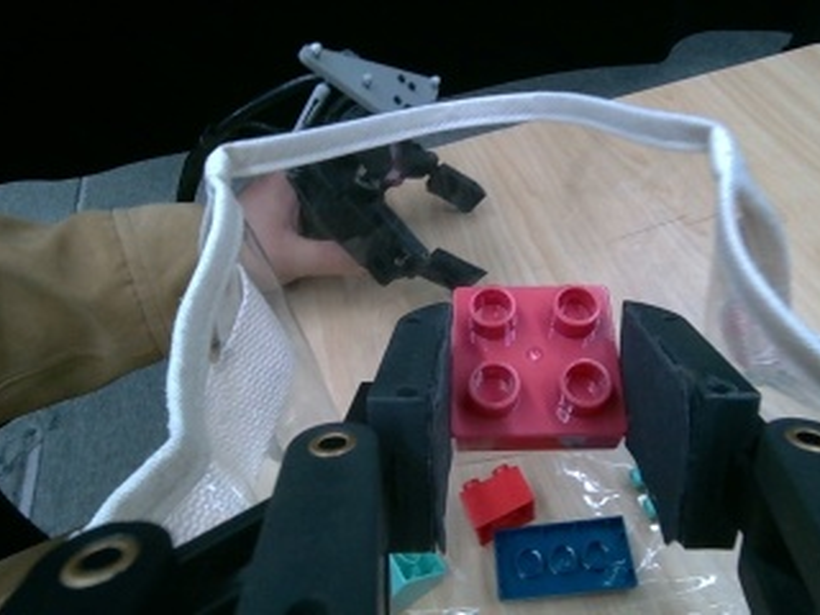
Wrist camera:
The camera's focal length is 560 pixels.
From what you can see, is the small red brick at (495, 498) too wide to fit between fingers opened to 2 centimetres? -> yes
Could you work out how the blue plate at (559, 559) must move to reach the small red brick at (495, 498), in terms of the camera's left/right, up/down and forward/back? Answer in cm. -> 3.0 centimetres to the left, 2.9 centimetres up, 0.1 centimetres forward
